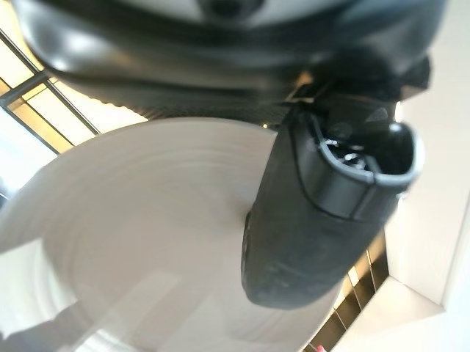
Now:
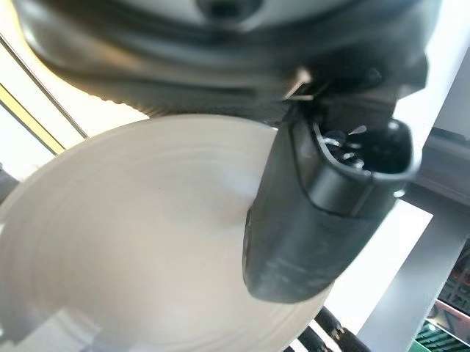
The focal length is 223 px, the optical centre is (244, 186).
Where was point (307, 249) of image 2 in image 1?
on the gripper
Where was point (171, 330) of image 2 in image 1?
out of view
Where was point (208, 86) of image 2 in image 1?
moved
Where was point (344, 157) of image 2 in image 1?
on the gripper
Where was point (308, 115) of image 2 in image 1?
on the gripper
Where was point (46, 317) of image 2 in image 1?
out of view
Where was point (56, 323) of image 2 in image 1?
out of view
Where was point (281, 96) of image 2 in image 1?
moved
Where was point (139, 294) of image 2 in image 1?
out of view
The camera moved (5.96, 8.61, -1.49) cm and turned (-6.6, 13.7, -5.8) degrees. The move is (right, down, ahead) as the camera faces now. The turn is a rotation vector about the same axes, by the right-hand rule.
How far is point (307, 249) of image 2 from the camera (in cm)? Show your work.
In image 1: it moves with the camera, so can't triangulate
Estimated depth ~ 7.7 cm
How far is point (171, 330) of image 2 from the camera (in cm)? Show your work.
In image 1: out of view, so can't triangulate
Estimated depth ~ 15.7 cm
